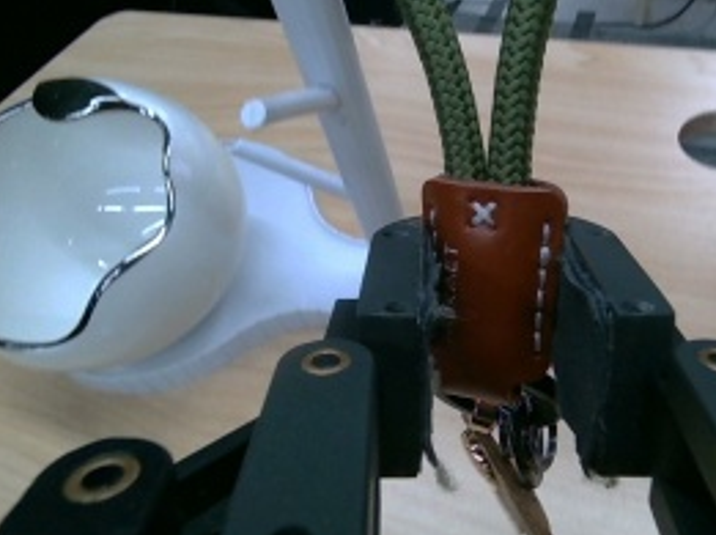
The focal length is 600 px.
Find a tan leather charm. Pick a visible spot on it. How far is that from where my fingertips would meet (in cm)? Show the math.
Where the fingertips would meet: at (487, 270), depth ~ 11.2 cm
Tan leather charm: at (495, 223), depth ~ 8.8 cm
Forward = object depth - fingertip depth = 8.8 - 11.2 = -2.4 cm
Right of the fingertips ~ -0.1 cm
Down from the fingertips ~ -0.8 cm
Total distance = sqrt(forward**2 + right**2 + down**2) = sqrt((-2.4)**2 + (-0.1)**2 + (-0.8)**2) = 2.5 cm
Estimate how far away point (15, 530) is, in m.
0.051
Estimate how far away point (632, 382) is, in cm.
7.5
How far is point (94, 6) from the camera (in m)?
1.191
